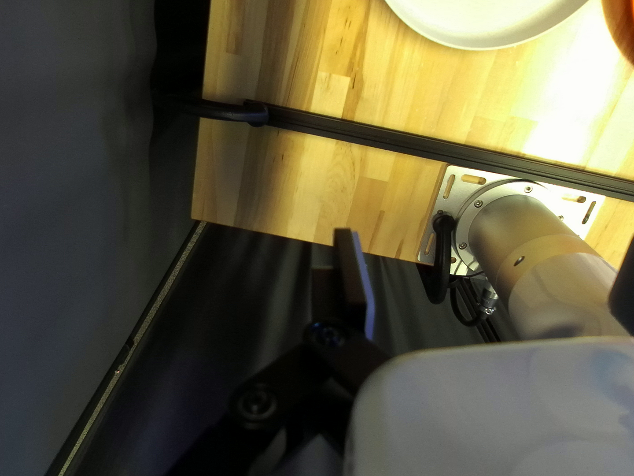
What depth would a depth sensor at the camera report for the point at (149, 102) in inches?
About 24.7 inches.
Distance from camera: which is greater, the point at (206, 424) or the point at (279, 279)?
The point at (279, 279), it's more distant.
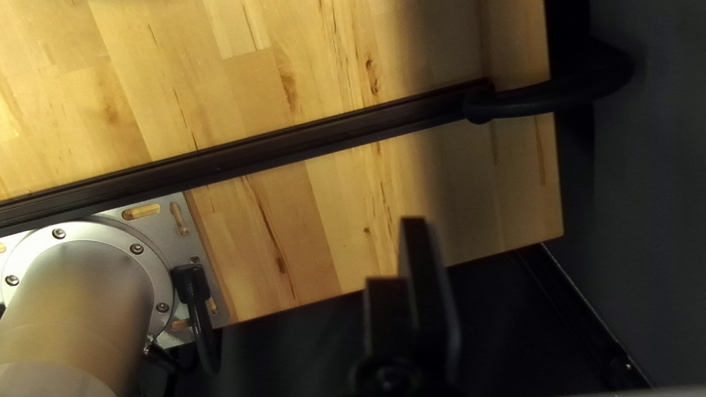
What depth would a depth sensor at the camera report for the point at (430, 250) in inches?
About 5.0 inches.
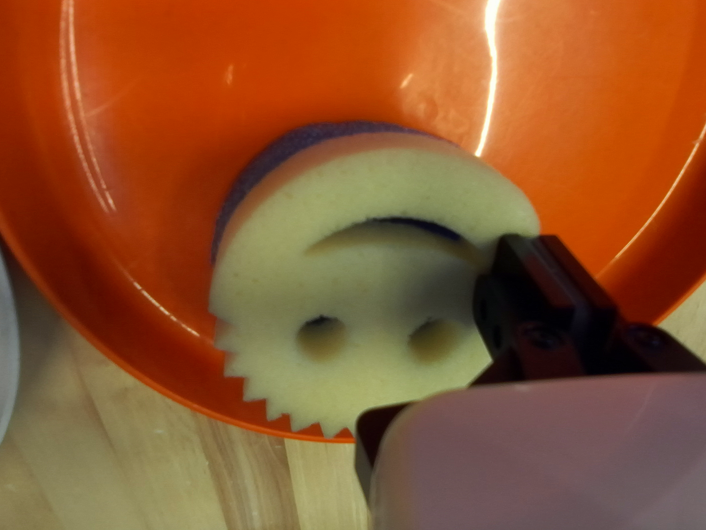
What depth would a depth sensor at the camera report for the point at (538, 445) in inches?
About 2.8 inches.
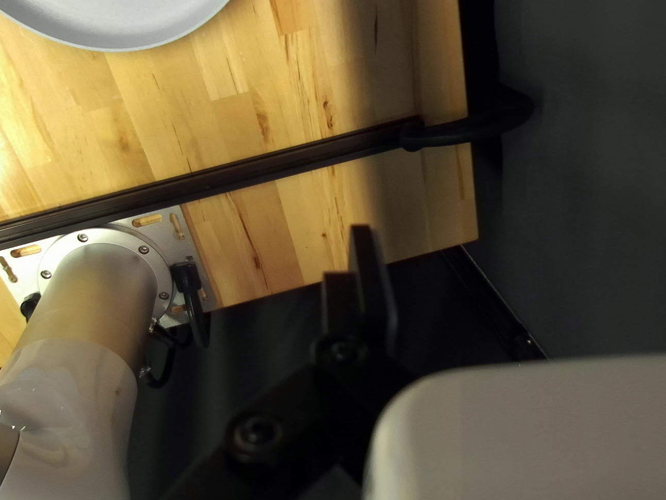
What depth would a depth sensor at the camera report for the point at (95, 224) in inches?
About 19.7 inches.
